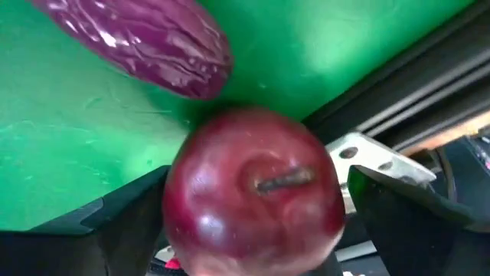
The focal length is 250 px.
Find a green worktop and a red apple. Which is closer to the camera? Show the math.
Green worktop: pixel (69, 138), depth ≈ 10.6 cm
Red apple: pixel (256, 203), depth ≈ 7.7 cm
Compare the depths: 7.7 < 10.6
Closer to the camera: red apple
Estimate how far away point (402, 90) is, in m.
0.104
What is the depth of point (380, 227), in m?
0.087
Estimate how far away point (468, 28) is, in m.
0.091
